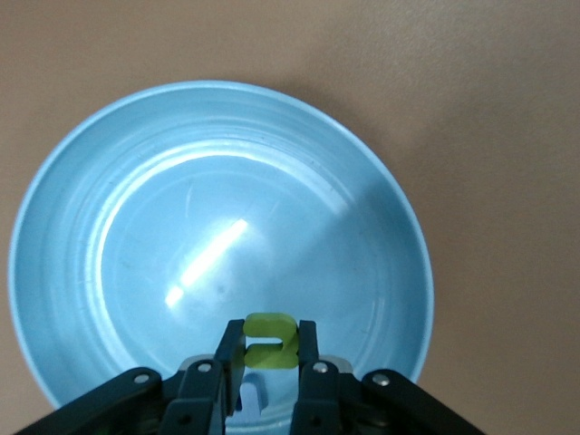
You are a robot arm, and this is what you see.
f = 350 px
Which is closer to where the photo was taken from, pixel [247, 101] or pixel [154, 174]? -> pixel [247, 101]
Next: pixel [396, 392] or pixel [387, 88], which is closer to the camera? -> pixel [396, 392]
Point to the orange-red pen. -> There isn't an orange-red pen in this view.
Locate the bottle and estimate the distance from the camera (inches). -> The camera can't see the bottle from here.
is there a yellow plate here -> no
Find the yellow-green letter and give the pixel. -> [271, 323]
